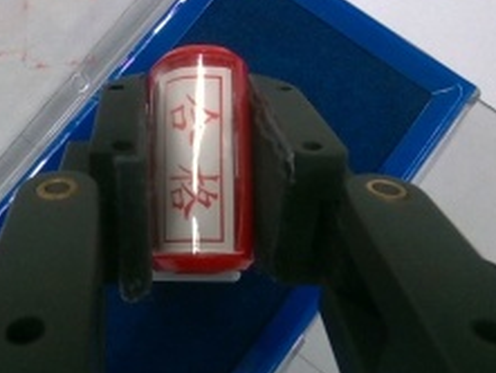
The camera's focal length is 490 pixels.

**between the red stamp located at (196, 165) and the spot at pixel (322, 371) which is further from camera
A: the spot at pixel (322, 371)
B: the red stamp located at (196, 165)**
A

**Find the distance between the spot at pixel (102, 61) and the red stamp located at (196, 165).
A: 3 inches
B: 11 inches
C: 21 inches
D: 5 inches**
A

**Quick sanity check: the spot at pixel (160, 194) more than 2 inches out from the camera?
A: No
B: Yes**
B

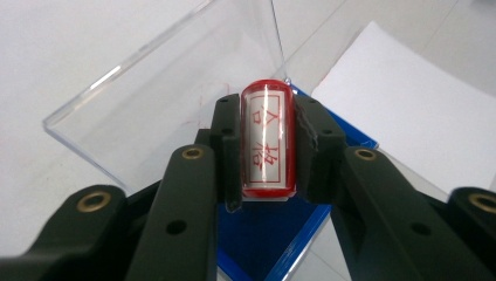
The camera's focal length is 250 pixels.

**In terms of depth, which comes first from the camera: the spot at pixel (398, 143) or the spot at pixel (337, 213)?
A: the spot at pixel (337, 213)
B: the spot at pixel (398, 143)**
A

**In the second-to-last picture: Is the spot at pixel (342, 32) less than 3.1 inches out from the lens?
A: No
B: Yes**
A

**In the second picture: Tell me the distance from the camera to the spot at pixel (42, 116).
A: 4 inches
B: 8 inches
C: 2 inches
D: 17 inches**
B

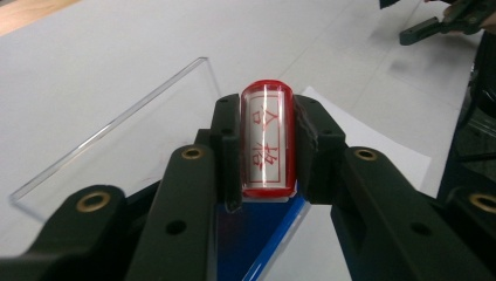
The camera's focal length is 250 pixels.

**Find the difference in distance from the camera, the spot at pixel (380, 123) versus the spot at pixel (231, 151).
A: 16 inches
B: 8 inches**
B

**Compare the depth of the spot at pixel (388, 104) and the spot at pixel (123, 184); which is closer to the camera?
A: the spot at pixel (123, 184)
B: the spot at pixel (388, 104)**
A

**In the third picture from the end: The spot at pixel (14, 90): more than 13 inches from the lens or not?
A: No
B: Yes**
A

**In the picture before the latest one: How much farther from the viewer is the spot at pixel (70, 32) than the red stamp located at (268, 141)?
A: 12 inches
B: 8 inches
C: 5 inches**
C

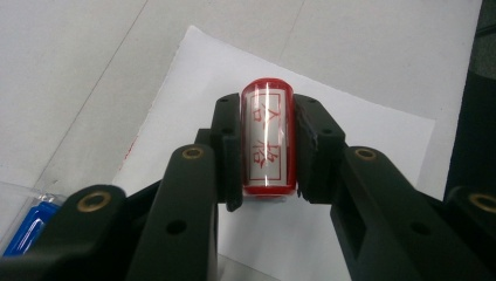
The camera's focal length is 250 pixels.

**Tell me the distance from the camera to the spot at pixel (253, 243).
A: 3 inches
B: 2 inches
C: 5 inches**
C

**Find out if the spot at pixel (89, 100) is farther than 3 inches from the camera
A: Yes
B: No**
A

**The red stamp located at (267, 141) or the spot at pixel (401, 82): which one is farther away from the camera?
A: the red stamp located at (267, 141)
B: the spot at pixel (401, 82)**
B

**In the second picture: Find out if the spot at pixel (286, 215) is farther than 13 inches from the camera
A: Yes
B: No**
B

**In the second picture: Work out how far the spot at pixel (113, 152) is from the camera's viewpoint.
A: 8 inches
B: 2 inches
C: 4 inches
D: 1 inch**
A

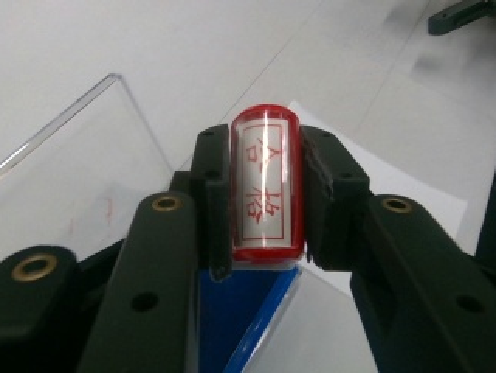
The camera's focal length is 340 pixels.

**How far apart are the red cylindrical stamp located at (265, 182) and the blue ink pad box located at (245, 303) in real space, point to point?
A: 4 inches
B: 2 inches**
A

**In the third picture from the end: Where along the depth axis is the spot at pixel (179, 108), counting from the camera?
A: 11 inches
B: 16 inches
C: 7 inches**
A

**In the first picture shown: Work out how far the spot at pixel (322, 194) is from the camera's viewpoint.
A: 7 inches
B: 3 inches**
B

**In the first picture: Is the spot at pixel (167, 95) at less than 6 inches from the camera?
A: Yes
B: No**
A

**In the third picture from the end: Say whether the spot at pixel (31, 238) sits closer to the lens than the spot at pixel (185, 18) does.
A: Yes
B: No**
A

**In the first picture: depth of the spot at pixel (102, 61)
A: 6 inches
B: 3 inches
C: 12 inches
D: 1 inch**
A

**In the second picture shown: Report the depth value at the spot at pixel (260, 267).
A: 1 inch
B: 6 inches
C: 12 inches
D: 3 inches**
B

